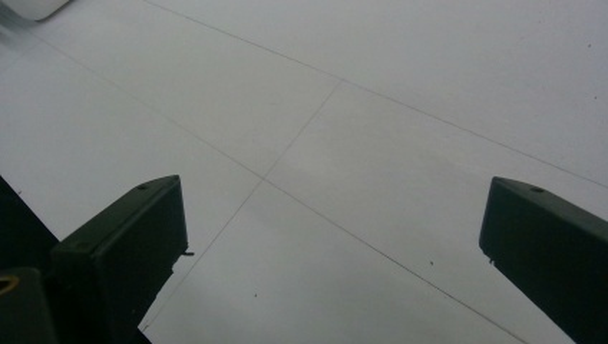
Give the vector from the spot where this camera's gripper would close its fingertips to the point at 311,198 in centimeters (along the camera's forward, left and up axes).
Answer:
(7.8, 0.4, -1.0)

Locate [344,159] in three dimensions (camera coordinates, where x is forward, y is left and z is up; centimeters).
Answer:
(19.8, -2.6, 0.7)

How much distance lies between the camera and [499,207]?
0.277 feet

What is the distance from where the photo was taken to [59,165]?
23.8cm

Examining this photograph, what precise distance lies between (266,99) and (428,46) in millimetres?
125

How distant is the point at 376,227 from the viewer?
175mm

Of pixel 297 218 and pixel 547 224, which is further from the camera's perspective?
pixel 297 218

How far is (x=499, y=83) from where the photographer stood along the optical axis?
20.3 centimetres

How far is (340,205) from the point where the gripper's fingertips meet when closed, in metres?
0.075

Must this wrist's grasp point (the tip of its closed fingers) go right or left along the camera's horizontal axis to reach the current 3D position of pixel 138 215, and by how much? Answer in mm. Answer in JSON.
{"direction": "left", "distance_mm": 47}

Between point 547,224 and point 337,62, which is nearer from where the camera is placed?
point 547,224

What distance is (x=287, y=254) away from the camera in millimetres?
177

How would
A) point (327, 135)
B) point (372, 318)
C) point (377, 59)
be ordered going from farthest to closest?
point (377, 59), point (327, 135), point (372, 318)

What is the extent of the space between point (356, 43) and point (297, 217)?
0.475 ft

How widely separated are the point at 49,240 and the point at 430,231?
9.60 inches

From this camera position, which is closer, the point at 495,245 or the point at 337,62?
the point at 495,245

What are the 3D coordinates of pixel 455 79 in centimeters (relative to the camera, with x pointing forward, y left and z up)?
(21.0, -10.3, 6.3)

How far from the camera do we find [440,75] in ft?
0.702

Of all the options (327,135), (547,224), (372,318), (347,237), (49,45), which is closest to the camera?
(547,224)

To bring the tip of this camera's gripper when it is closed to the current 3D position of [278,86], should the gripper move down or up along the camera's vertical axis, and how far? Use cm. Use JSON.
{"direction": "up", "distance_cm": 7.1}

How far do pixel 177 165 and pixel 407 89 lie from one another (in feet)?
0.554

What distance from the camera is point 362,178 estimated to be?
190 mm

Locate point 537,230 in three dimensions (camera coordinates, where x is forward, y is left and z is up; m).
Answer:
(0.073, -0.055, -0.014)

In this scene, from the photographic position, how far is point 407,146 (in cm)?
19.4

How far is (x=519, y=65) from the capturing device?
20.7 cm

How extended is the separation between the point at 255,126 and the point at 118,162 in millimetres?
106

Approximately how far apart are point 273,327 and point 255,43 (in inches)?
8.44
